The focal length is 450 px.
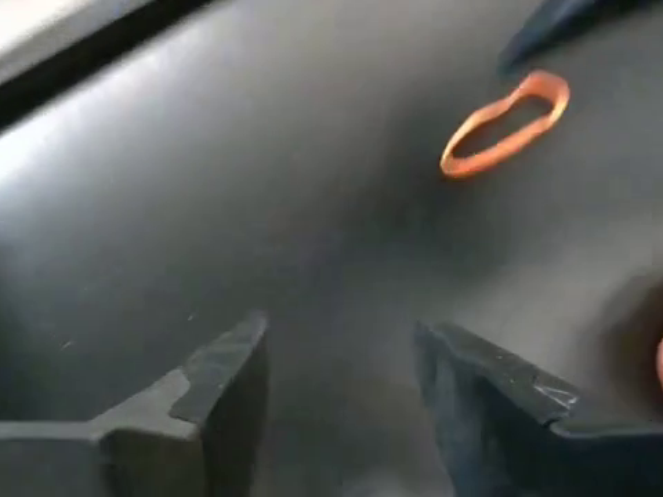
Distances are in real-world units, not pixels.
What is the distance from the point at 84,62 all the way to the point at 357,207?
0.198 metres

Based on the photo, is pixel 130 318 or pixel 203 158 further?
pixel 203 158

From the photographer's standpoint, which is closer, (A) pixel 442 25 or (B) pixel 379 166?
(B) pixel 379 166

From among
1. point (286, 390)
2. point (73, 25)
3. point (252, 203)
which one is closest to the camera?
point (286, 390)

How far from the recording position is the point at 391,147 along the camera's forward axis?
0.826 feet

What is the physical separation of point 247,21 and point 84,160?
0.440 ft

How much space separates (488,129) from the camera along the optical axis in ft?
0.837

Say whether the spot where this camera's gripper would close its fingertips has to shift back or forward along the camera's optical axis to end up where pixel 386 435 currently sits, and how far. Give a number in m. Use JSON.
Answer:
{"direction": "forward", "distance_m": 0.093}

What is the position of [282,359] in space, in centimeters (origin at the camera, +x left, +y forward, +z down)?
(2.4, 21.4, 5.4)

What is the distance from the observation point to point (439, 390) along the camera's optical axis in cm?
9.1

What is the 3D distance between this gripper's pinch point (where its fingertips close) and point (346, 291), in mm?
115

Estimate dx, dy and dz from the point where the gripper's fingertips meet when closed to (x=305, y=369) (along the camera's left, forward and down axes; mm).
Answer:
(15, 103, 37)

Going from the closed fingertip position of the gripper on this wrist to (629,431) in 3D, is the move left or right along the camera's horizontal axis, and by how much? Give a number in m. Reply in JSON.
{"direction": "right", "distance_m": 0.028}

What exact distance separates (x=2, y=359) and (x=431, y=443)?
21.5 centimetres

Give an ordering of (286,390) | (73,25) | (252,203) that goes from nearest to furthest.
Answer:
1. (286,390)
2. (252,203)
3. (73,25)

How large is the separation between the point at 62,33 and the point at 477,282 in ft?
0.941

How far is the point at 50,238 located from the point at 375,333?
183 millimetres

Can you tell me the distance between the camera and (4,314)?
0.727ft

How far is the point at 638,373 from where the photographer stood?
0.212 meters

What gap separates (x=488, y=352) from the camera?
0.273 feet

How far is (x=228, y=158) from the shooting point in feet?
0.822

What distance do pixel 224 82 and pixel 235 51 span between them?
2.3 cm

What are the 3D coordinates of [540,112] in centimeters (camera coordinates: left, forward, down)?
(-11.7, 25.9, -7.6)

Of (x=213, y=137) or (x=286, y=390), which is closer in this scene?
(x=286, y=390)

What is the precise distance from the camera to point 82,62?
272 mm

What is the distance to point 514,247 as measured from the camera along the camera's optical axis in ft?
0.762

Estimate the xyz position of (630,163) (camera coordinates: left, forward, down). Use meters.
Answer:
(-0.159, 0.248, -0.045)
